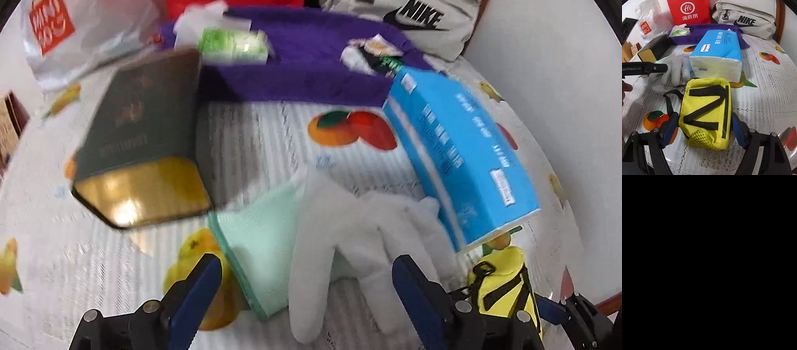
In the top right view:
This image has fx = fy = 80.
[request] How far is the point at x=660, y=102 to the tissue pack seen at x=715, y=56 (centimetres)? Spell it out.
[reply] Thirteen centimetres.
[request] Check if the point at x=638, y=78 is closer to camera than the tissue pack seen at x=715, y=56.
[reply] No.
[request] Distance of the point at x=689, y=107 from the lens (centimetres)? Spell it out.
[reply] Eleven centimetres.
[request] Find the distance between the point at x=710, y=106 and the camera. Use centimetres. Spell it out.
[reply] Eleven centimetres.
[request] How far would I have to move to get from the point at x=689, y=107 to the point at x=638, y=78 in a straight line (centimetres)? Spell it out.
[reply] Twenty-three centimetres.
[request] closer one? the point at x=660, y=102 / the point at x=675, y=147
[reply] The point at x=675, y=147.
